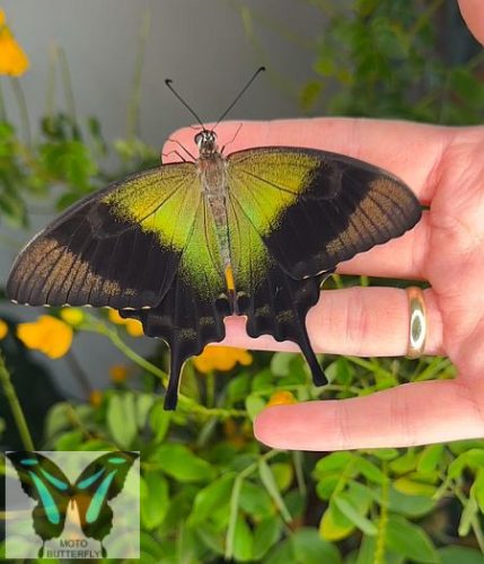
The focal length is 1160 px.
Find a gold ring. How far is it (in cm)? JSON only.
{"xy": [416, 323], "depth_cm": 34.4}
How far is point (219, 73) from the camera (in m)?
0.45
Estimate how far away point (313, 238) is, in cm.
31.8
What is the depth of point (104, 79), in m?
0.45
